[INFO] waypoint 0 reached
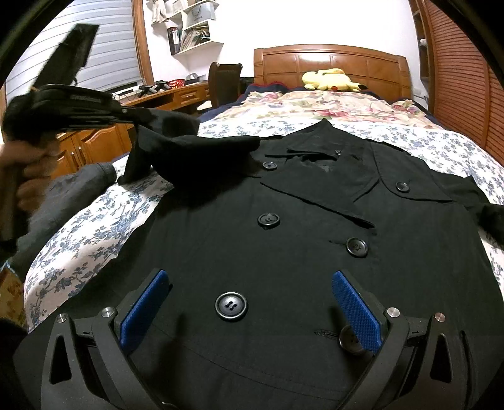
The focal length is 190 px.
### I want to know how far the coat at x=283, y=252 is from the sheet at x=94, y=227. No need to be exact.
Approx. 266 mm.

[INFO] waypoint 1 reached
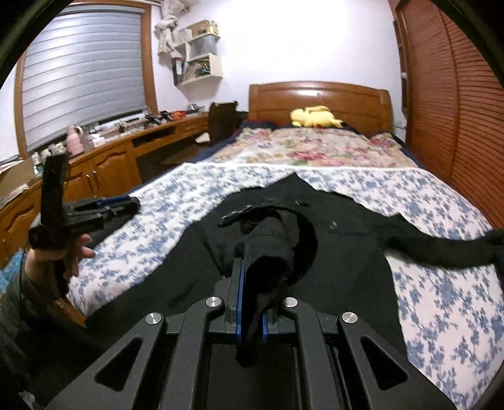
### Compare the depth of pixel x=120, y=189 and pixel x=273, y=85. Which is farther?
Pixel x=273, y=85.

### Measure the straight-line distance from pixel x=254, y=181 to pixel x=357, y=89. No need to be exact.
Approx. 1531 mm.

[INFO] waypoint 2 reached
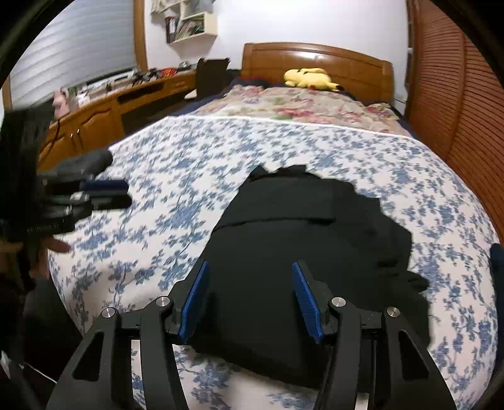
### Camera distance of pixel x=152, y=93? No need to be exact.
Approx. 1213 mm.

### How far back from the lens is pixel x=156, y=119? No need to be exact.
Approx. 1275 mm.

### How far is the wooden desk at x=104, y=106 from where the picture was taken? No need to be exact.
Approx. 873 mm.

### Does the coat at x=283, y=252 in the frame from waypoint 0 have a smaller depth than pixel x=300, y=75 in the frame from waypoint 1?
Yes.

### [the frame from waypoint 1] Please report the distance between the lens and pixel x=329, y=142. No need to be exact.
Approx. 1301 mm.

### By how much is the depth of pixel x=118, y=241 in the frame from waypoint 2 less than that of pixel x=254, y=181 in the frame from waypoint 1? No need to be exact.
439 mm.

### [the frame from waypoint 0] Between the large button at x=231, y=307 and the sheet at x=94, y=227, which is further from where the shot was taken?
The sheet.

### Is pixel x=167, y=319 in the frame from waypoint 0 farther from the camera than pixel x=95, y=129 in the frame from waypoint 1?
No.

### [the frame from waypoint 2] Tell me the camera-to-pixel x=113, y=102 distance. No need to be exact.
Approx. 925 mm.

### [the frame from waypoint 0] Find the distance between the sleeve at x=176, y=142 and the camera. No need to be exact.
Approx. 207 mm.

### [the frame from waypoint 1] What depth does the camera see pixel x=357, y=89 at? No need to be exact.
Approx. 1339 mm.

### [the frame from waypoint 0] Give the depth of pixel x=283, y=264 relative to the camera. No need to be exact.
Approx. 156 mm.

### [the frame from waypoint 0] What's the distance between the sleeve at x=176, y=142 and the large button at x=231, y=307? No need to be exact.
Approx. 182 mm.

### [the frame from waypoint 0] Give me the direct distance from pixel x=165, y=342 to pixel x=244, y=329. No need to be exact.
Approx. 55 mm.

